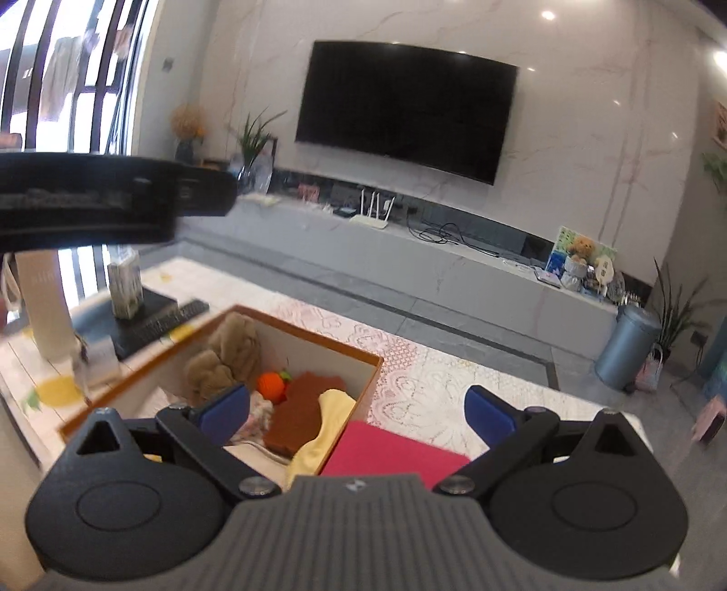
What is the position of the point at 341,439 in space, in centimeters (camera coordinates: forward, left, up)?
(27.0, 1.6, -10.9)

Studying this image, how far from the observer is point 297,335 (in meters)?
0.416

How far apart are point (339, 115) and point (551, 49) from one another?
1.280m

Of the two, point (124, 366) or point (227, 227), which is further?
point (227, 227)

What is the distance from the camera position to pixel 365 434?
27.8 centimetres

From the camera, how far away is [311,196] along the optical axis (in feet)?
6.725

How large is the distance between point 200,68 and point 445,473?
2942mm

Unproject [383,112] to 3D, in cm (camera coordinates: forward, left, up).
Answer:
(161.6, -12.5, 104.8)

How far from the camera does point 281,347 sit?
42.9 cm

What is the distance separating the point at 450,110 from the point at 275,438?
1.717m

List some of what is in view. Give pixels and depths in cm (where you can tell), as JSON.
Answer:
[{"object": "flat pink mat", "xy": [391, 450], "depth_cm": 26.6}, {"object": "orange-rimmed box", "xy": [370, 384], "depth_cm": 35.0}, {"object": "lace counter", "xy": [436, 387]}, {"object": "soft yellow cloth", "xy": [330, 425]}]

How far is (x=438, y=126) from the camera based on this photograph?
1.547 metres

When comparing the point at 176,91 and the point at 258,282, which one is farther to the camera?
the point at 176,91

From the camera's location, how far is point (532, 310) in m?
1.592

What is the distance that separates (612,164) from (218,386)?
199.3 centimetres

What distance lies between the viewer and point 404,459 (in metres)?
0.261

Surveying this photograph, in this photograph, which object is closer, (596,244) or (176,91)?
(596,244)

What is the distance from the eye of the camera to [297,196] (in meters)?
2.089
